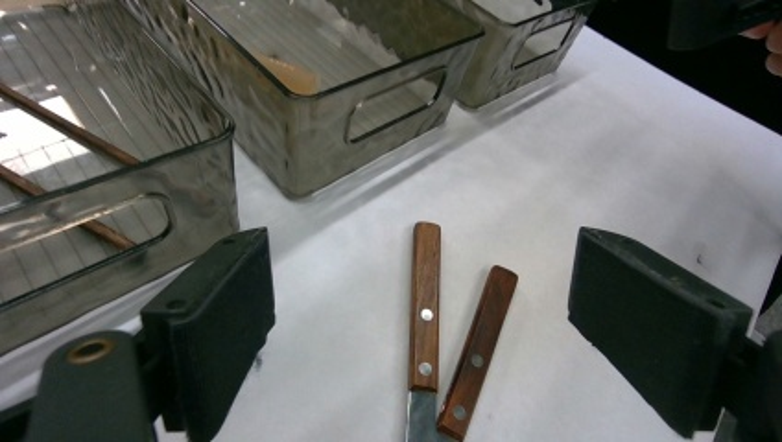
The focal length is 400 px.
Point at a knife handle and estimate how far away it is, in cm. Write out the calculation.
Pixel: (460, 402)
Endpoints: (463, 347), (490, 357)
Size in the image = sqrt((490 - 463)**2 + (357 - 347)**2) = 29 px
True size ~ 1.4 cm
Depth = focal length * true size / size in the image = 400 * 1.4 / 29 = 19.3 cm
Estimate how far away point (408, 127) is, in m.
0.276
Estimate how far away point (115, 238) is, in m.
0.192
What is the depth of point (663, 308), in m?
0.071
